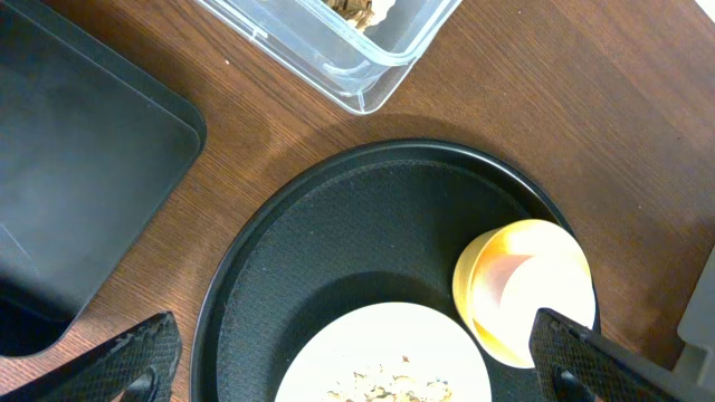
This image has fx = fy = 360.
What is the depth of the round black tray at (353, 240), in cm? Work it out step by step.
Physical span ≈ 30.3 cm
Edge pixels: (199, 320), (533, 184)
Span in pixels = sqrt((533 - 199)^2 + (320 - 184)^2) = 361 px
Depth = focal length * physical span / span in pixels = 360 * 30.3 / 361 = 30.2 cm
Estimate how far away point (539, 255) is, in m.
0.251
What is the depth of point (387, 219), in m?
0.314
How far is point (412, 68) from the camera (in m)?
0.330
